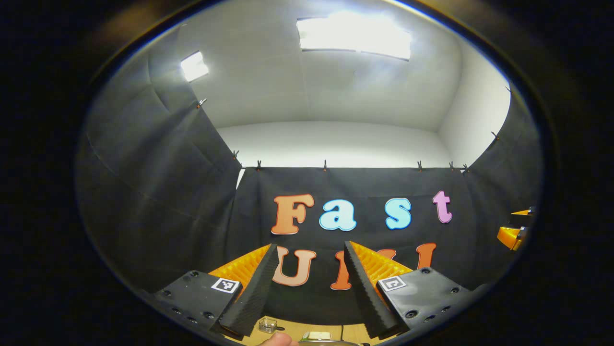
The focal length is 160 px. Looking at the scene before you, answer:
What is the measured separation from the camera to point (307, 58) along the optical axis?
0.668m

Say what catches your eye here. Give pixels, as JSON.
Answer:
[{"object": "clear little box", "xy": [267, 325]}]
